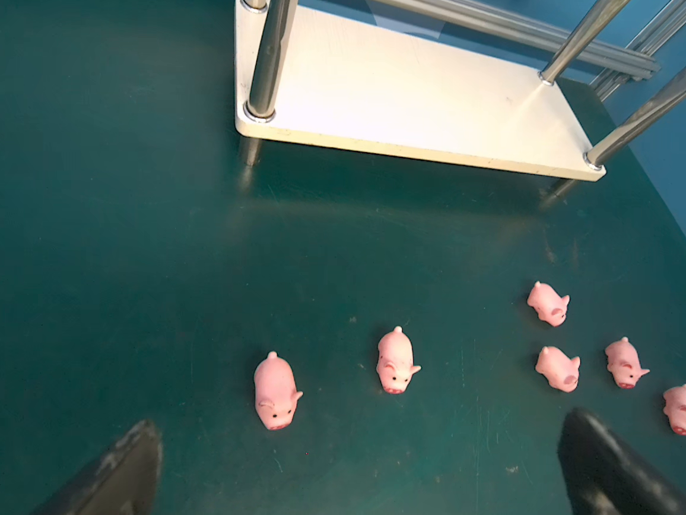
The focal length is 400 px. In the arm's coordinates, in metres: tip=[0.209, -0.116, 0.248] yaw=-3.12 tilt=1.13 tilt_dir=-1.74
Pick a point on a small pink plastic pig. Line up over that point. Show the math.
Small pink plastic pig: at (276, 392)
Where the gripper would land: (223, 487)
Offset right in the image ≈ 0.025 m
Offset up in the image ≈ 0.053 m
Image right, in the arm's axes = (cos(yaw), sin(yaw)) = (cos(-3.12), sin(-3.12)) = (-1.000, -0.022)
Image up, in the arm's axes = (-sin(yaw), cos(yaw)) = (0.022, -1.000)
Move = offset right × image right + offset up × image up = 0.025 × (-1.000, -0.022) + 0.053 × (0.022, -1.000) = (-0.024, -0.054) m
Goal = tip + move = (0.209, -0.116) + (-0.024, -0.054) = (0.185, -0.170) m
Length of the move = √((-0.024)² + (-0.054)²) = 0.059 m
Lined up before the move (within 0.02 m)? 0.059 ≥ 0.02, so no
